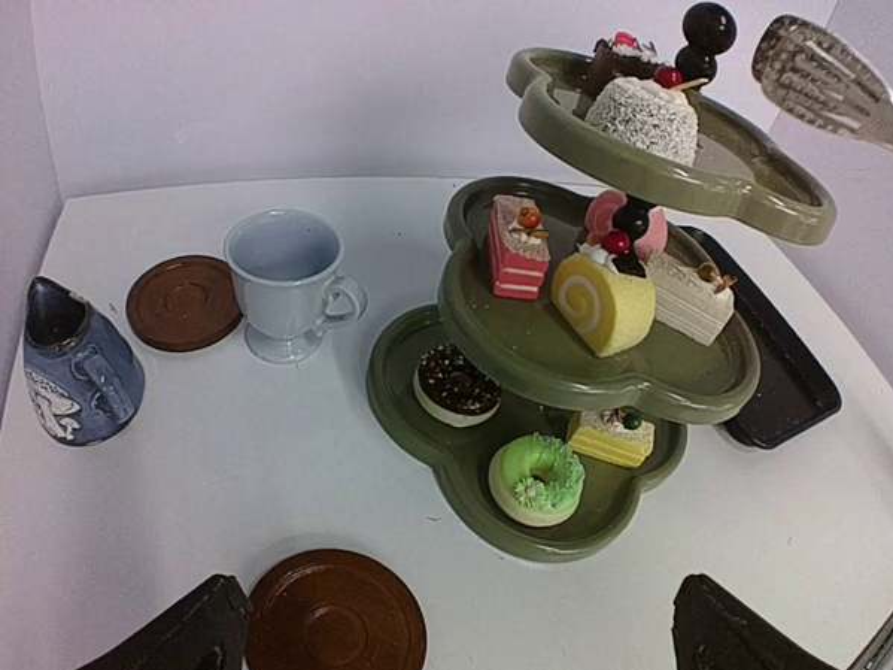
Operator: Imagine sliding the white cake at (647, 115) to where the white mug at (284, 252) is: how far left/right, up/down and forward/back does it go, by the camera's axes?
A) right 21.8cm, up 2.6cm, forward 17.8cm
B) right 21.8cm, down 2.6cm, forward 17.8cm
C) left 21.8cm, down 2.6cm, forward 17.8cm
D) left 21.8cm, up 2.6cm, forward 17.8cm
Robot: C
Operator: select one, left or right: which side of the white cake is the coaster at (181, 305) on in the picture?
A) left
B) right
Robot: A
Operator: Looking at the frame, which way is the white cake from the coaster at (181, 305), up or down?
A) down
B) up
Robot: B
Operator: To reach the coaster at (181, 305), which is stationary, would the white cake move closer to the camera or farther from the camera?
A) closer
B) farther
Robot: B
